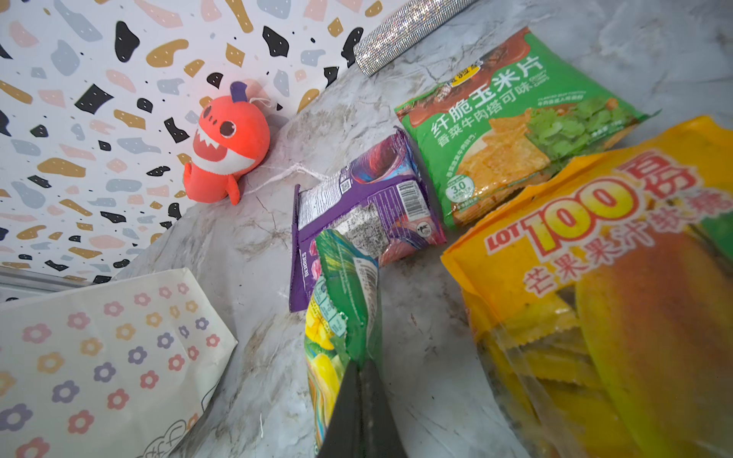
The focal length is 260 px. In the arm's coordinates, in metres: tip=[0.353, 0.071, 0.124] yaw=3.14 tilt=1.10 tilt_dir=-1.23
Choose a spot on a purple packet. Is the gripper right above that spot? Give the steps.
Purple packet: pixel (357, 206)
Going straight down, the gripper lands at: (446, 379)
Offset right in the image ≈ -0.046 m
Offset up in the image ≈ 0.128 m
Image right, in the arm's axes = (cos(yaw), sin(yaw)) = (cos(3.14), sin(3.14)) = (-1.000, 0.002)
Image up, in the arm's axes = (-sin(yaw), cos(yaw)) = (-0.002, -1.000)
Move = offset right * image right + offset up * image up = -0.046 * (-1.000, 0.002) + 0.128 * (-0.002, -1.000) = (0.046, -0.128) m
New position = tip + move = (0.353, 0.071) + (0.046, -0.128) = (0.399, -0.057) m
Length of the move = sqrt(0.046^2 + (-0.128)^2) = 0.136 m
Lined up (within 0.02 m)? 0.136 >= 0.02, so no
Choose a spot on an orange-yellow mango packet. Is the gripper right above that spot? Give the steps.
Orange-yellow mango packet: pixel (594, 278)
Going straight down, the gripper lands at: (446, 379)
Offset right in the image ≈ 0.084 m
Offset up in the image ≈ 0.029 m
Image right, in the arm's axes = (cos(yaw), sin(yaw)) = (cos(3.14), sin(3.14)) = (-1.000, 0.002)
Image up, in the arm's axes = (-sin(yaw), cos(yaw)) = (-0.002, -1.000)
Move = offset right * image right + offset up * image up = 0.084 * (-1.000, 0.002) + 0.029 * (-0.002, -1.000) = (-0.084, -0.029) m
New position = tip + move = (0.353, 0.071) + (-0.084, -0.029) = (0.269, 0.042) m
Length of the move = sqrt((-0.084)^2 + (-0.029)^2) = 0.089 m
Lined up (within 0.02 m)? 0.089 >= 0.02, so no
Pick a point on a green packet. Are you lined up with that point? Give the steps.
Green packet: pixel (508, 118)
Going straight down, the gripper lands at: (446, 379)
Offset right in the image ≈ 0.084 m
Offset up in the image ≈ 0.160 m
Image right, in the arm's axes = (cos(yaw), sin(yaw)) = (cos(3.14), sin(3.14)) = (-1.000, 0.002)
Image up, in the arm's axes = (-sin(yaw), cos(yaw)) = (-0.002, -1.000)
Move = offset right * image right + offset up * image up = 0.084 * (-1.000, 0.002) + 0.160 * (-0.002, -1.000) = (-0.084, -0.160) m
New position = tip + move = (0.353, 0.071) + (-0.084, -0.160) = (0.269, -0.089) m
Length of the move = sqrt((-0.084)^2 + (-0.160)^2) = 0.181 m
Lined up (within 0.02 m)? 0.181 >= 0.02, so no
